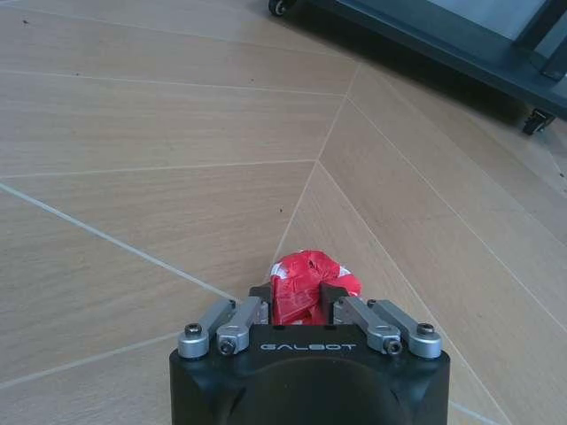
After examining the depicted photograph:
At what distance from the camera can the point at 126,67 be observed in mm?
379

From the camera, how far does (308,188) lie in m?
0.343

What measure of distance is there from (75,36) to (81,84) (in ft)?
0.326

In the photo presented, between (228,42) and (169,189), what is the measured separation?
32.7 cm

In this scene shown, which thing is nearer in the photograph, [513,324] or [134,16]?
[513,324]

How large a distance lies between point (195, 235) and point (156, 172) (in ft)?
0.233

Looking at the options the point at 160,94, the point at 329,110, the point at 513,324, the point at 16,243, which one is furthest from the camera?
the point at 329,110

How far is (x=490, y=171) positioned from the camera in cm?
50.9

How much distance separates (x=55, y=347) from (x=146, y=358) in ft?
0.156

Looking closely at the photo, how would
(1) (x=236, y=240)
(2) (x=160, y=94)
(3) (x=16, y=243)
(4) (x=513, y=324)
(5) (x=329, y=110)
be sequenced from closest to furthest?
(3) (x=16, y=243) → (1) (x=236, y=240) → (4) (x=513, y=324) → (2) (x=160, y=94) → (5) (x=329, y=110)

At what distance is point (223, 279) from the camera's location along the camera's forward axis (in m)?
0.246

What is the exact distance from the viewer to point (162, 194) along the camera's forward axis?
27.8cm

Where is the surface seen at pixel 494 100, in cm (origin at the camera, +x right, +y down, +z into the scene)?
(47.2, -24.9, 74.9)

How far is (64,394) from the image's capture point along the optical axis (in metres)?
0.173

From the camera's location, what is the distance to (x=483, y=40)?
2.480ft

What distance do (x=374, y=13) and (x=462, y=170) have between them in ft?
1.069

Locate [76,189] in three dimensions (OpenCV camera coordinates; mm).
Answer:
(-149, -19, 255)

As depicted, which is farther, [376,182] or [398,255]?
[376,182]

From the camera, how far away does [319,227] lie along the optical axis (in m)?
0.311

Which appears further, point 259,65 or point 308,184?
point 259,65

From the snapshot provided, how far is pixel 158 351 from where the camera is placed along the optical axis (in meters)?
0.201

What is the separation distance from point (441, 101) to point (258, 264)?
21.76 inches

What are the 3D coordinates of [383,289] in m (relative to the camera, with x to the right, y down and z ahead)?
(0.087, 0.062, 0.287)
